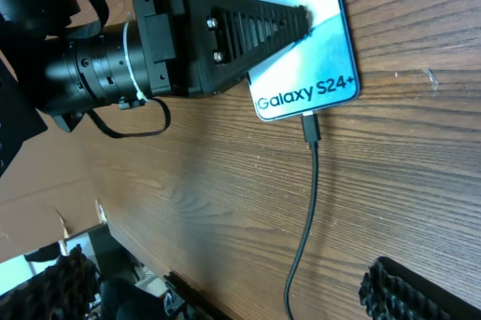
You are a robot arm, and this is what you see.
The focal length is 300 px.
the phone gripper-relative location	Right by 0.050 metres, then up by 0.031 metres, then forward by 0.159 metres
